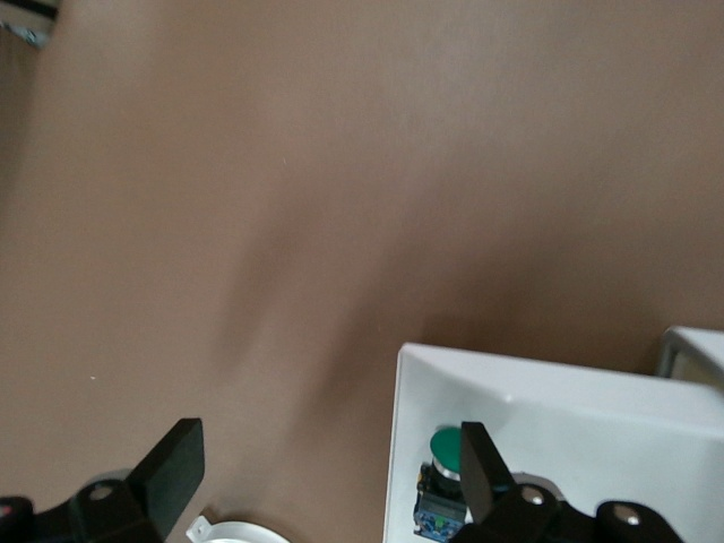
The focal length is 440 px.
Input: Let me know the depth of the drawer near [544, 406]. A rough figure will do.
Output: 28 cm.
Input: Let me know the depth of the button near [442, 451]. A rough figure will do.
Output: 30 cm.
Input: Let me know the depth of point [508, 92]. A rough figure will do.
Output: 32 cm.
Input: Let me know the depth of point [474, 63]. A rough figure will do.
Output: 32 cm.
